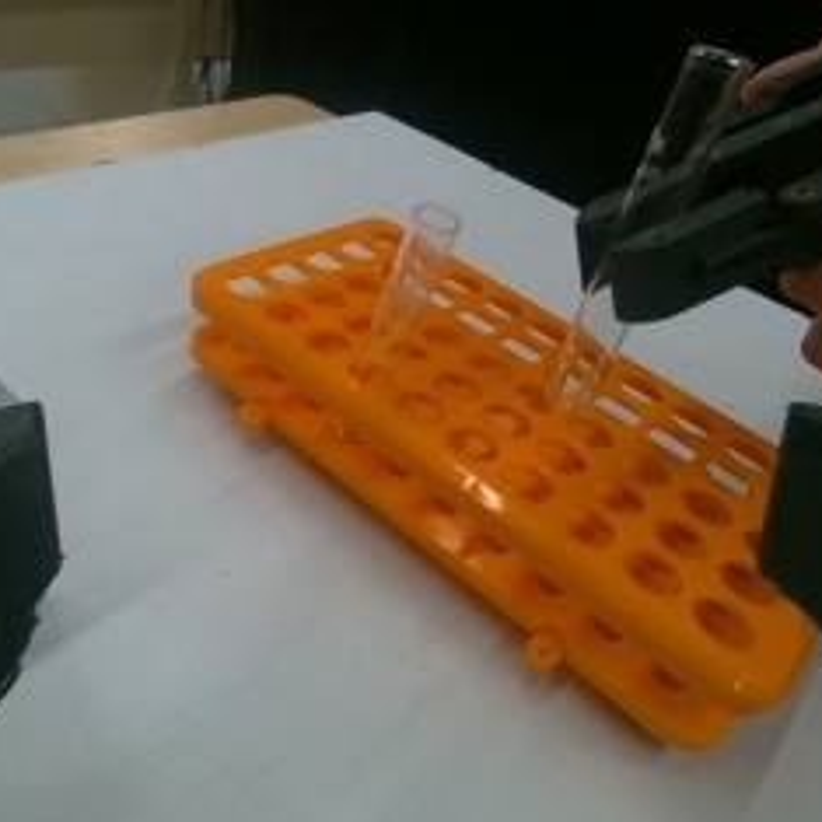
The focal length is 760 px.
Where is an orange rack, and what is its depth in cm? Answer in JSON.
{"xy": [589, 515], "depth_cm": 23.9}
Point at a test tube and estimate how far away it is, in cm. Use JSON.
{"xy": [701, 103], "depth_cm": 17.4}
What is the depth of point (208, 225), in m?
0.439
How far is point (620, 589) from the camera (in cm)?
21.5
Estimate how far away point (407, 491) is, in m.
0.270
